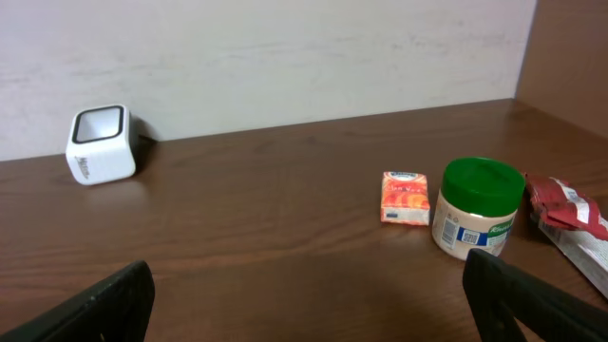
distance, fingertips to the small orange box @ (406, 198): 278 millimeters.
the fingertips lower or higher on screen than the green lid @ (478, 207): Lower.
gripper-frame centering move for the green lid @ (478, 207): 153 millimeters to the right / 70 millimeters down.
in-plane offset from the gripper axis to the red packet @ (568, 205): 240 millimeters to the right / 72 millimeters down.
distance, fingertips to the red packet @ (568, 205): 301 millimeters.
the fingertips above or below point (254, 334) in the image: Above.
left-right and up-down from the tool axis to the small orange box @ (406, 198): 116 millimeters to the right / 102 millimeters down.
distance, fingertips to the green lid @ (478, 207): 232 millimeters.
